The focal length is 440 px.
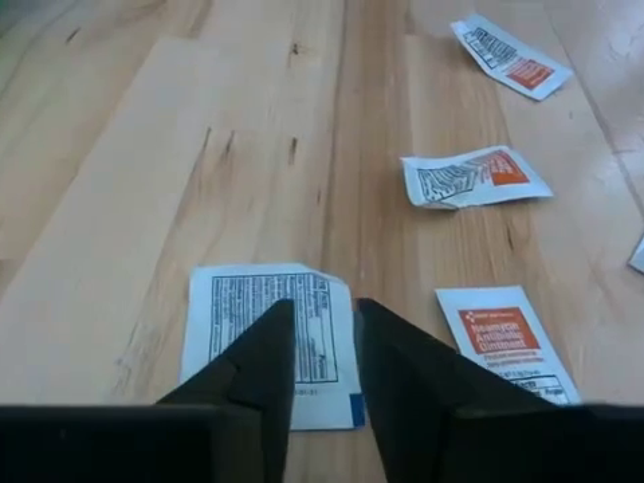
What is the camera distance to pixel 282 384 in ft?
0.229

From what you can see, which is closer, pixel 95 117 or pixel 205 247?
pixel 205 247

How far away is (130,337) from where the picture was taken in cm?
12.4

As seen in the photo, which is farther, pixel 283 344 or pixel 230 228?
pixel 230 228

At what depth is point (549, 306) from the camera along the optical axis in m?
0.147

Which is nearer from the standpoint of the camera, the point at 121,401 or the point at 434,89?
the point at 121,401

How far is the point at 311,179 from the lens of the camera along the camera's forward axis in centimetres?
17.1

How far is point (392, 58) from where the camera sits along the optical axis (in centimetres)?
22.9

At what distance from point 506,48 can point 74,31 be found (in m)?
0.230

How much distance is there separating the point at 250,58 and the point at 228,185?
0.090m

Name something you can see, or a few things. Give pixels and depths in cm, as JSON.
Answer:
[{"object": "white packet", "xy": [315, 329], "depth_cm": 13.2}, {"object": "orange-printed packet", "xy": [495, 337], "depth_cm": 13.6}]

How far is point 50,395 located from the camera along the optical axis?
0.112m

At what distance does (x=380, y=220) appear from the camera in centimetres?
16.1

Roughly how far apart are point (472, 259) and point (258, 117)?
0.352ft

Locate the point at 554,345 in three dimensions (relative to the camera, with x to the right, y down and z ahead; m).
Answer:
(0.071, 0.032, 0.138)

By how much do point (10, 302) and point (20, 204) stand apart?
0.042 metres

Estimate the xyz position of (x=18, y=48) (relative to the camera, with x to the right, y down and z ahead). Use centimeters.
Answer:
(-15.4, -9.7, 20.7)

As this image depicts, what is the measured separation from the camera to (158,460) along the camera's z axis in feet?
0.114
